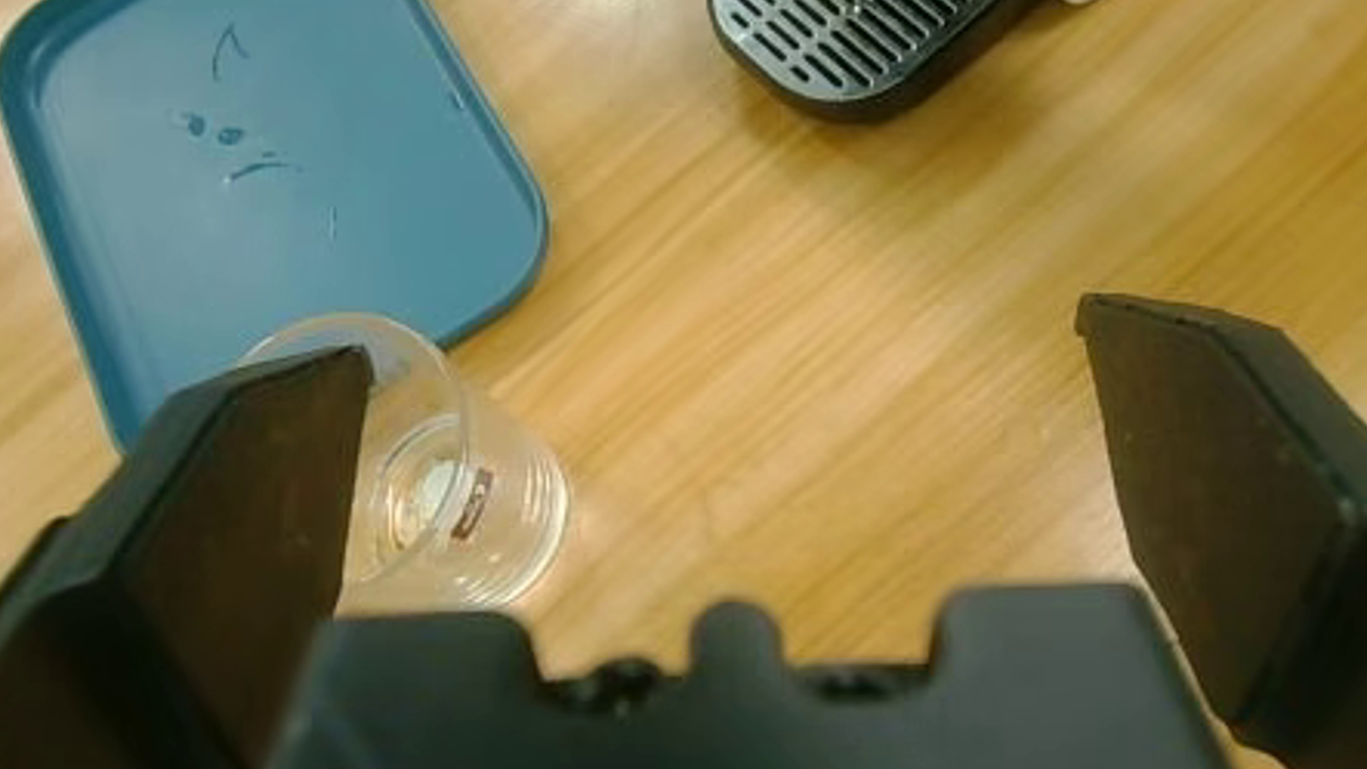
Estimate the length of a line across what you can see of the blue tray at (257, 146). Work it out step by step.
Real size: about 17.5 cm
Edges: (37, 219), (460, 65)
Size in pixels = sqrt((460 - 37)^2 + (219 - 65)^2) = 450 px
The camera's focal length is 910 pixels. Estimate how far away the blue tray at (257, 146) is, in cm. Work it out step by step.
Distance from the camera = focal length * real size / size in pixels = 910 * 17.5 / 450 = 35.4 cm
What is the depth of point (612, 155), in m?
0.33
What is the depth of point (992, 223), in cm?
29.8
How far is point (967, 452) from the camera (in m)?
0.28
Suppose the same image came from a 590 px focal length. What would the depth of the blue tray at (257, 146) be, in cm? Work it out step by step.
Distance from the camera = focal length * real size / size in pixels = 590 * 17.5 / 450 = 22.9 cm
